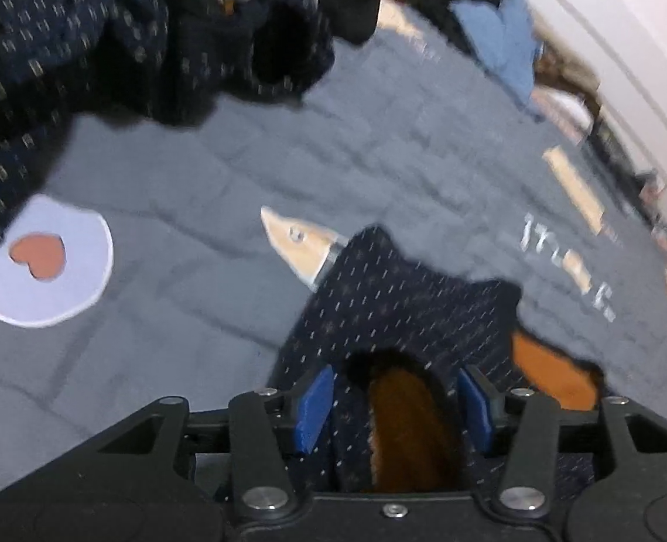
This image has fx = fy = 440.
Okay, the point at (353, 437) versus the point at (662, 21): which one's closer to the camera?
point at (353, 437)
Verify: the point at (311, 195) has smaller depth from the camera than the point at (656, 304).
yes
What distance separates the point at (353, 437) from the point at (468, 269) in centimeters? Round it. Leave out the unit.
20
